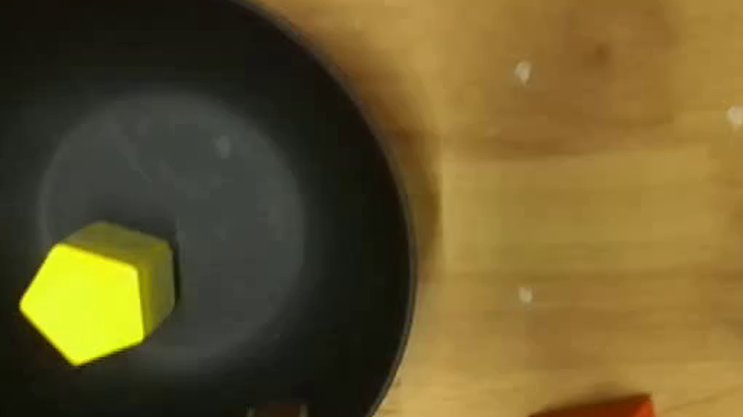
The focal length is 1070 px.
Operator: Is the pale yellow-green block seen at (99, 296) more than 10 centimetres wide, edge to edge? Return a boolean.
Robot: False
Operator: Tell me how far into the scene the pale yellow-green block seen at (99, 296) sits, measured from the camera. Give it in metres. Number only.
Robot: 0.330
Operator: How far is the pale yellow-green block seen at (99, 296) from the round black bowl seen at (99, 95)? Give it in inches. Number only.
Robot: 2.8
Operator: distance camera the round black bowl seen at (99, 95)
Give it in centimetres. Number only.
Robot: 35.2
